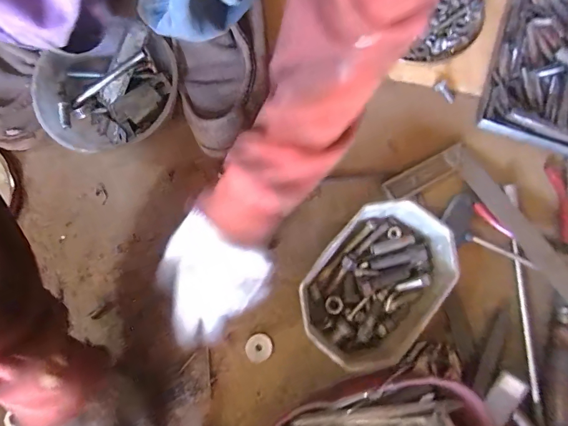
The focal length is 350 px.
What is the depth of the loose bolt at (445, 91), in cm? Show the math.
Edges: (435, 82), (454, 99)
Real size ≈ 3.4 cm
Size in pixels = √((454 − 435)² + (99 − 82)²) = 25 px
Depth = focal length × real size ÷ size in pixels = 350 × 3.4 ÷ 25 = 47.6 cm
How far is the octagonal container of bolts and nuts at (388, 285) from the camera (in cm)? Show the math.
Edges: (430, 212), (322, 352)
Real size ≈ 19.8 cm
Size in pixels = √((430 − 322)² + (352 − 212)²) = 177 px
Depth = focal length × real size ÷ size in pixels = 350 × 19.8 ÷ 177 = 39.2 cm
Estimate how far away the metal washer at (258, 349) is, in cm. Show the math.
Edges: (258, 332), (258, 363)
Real size ≈ 3.6 cm
Size in pixels = 363 − 332 = 31 px
Depth = focal length × real size ÷ size in pixels = 350 × 3.6 ÷ 31 = 40.6 cm
